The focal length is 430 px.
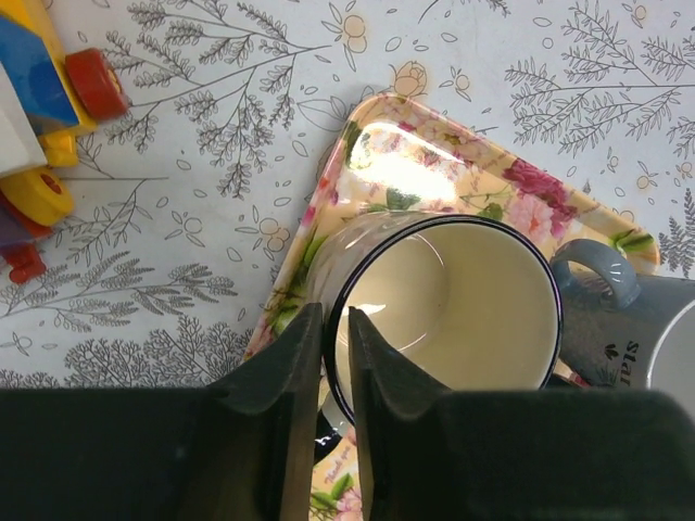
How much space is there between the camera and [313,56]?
0.676 feet

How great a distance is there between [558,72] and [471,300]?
0.14 metres

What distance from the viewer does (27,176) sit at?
16.7 centimetres

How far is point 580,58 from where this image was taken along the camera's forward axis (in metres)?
0.24

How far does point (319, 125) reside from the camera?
0.21 meters

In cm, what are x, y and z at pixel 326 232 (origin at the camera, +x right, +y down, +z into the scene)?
(-0.7, -1.6, 22.0)

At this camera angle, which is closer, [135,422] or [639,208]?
[135,422]

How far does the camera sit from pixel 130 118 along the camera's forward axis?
19.4 cm

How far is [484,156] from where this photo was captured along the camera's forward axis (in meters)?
0.23

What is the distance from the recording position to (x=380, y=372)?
86 mm

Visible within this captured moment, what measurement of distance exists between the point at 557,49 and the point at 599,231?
0.358 ft

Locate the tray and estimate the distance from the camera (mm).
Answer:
[436, 141], 223 mm

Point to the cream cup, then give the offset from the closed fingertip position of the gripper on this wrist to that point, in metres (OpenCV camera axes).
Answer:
[466, 293], offset (0.060, -0.004, 0.047)

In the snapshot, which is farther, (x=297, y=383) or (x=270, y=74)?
(x=270, y=74)

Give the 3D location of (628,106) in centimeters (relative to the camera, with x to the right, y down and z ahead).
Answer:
(17.2, -9.4, 25.0)

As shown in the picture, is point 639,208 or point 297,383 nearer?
point 297,383

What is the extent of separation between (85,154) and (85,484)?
0.20m

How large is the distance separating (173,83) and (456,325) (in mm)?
175

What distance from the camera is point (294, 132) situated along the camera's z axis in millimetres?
211
